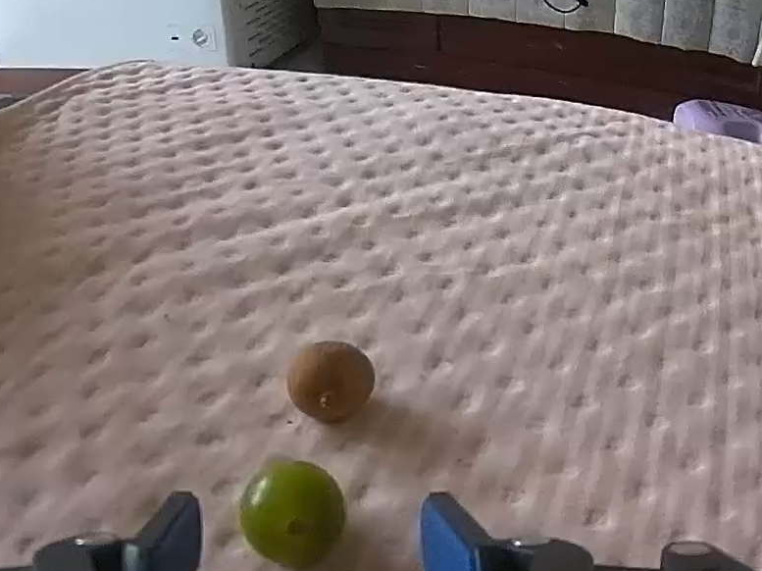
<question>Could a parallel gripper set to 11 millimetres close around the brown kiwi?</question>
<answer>no</answer>
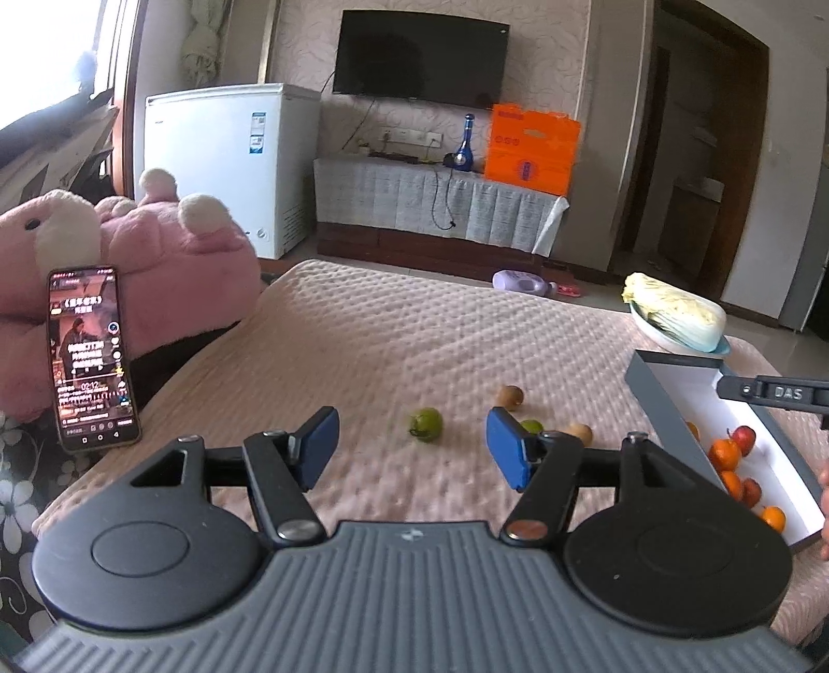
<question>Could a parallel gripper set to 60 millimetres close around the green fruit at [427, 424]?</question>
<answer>yes</answer>
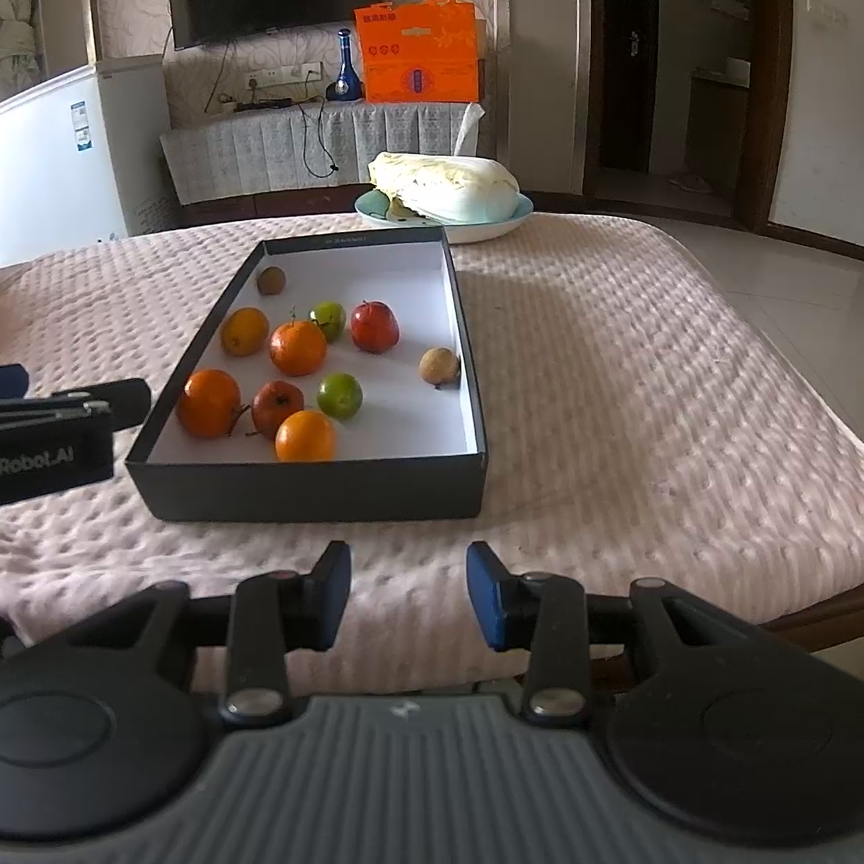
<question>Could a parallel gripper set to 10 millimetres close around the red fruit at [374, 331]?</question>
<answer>no</answer>
